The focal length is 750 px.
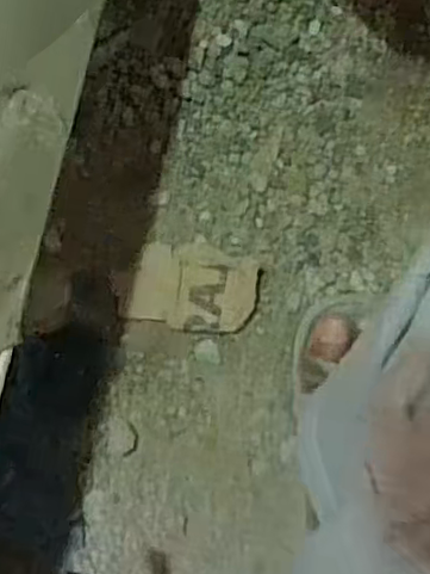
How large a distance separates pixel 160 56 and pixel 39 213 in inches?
9.92

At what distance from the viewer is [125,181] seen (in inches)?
23.48

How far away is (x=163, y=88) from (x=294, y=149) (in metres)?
0.12

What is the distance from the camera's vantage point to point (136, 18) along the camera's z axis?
22.87 inches

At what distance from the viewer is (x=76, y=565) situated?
60.2cm

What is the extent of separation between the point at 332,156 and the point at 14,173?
323 millimetres

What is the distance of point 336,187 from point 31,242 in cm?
32.1

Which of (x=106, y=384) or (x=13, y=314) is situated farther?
(x=106, y=384)

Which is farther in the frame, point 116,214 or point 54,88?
point 116,214

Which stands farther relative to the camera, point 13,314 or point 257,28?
point 257,28

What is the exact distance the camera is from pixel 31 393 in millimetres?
587

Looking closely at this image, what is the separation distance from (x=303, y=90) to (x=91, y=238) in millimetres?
213

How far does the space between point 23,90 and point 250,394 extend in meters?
0.33

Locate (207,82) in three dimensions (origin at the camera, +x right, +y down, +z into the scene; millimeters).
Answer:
(-6, -168, 604)

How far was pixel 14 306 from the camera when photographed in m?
0.39

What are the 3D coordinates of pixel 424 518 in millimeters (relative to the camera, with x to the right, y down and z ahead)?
(75, 81, 286)

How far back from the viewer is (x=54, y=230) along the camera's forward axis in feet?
1.92

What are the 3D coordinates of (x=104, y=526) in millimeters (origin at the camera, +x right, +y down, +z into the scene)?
(-86, 181, 610)

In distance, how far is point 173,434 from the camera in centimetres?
62.0

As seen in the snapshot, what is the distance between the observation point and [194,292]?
600 mm

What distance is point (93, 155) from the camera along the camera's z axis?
58.9cm
